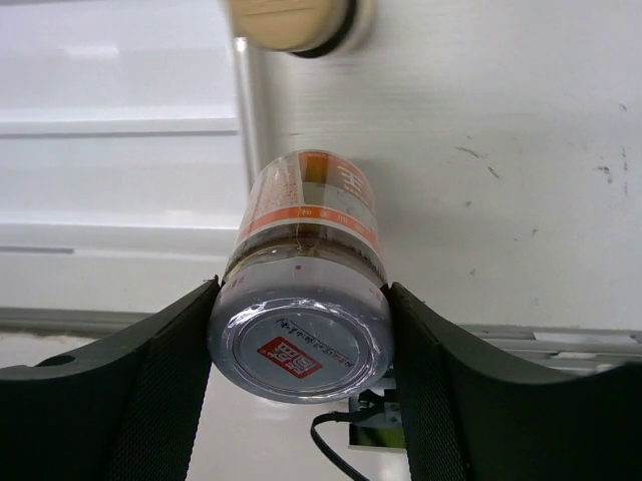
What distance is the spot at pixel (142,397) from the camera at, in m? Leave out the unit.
0.083
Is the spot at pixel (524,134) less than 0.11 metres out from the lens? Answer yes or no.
No.
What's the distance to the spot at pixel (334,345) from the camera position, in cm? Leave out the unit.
12.1
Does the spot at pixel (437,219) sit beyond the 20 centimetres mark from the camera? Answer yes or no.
Yes.
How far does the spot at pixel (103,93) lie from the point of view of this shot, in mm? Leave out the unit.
257
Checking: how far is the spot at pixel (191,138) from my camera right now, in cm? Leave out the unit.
26.4
